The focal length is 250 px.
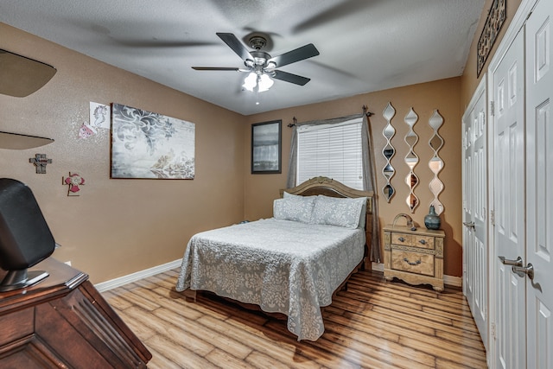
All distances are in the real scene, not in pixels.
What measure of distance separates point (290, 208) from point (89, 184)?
2584 millimetres

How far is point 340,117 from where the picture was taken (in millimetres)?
4031

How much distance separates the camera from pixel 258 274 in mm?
2312

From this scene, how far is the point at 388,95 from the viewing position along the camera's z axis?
3.67m

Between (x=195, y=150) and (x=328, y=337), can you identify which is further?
(x=195, y=150)

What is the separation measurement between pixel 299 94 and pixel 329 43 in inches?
55.6

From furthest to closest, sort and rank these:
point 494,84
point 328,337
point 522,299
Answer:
point 328,337 → point 494,84 → point 522,299

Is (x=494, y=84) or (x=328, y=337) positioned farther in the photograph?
(x=328, y=337)

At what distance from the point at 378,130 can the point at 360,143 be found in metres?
0.30

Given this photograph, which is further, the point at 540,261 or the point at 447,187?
the point at 447,187

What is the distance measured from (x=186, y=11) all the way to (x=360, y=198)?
298 centimetres

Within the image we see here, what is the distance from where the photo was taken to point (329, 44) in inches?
98.3

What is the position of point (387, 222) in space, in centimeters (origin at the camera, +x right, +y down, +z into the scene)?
(160, 55, 367)

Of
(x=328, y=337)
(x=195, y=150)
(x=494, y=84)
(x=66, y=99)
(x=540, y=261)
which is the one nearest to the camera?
(x=540, y=261)

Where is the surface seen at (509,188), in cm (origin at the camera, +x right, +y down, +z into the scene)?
(128, 2, 140)

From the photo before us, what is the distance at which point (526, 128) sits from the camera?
115cm

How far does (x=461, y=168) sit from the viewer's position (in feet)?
10.2

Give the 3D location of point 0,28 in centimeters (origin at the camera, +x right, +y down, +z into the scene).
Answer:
(-241, -137, 222)

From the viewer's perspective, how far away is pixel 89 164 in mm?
2846

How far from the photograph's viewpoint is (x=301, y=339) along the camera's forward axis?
6.53ft

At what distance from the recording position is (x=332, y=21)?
7.04 feet

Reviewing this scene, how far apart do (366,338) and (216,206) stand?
3.12 meters

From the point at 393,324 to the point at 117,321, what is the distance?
2371 millimetres
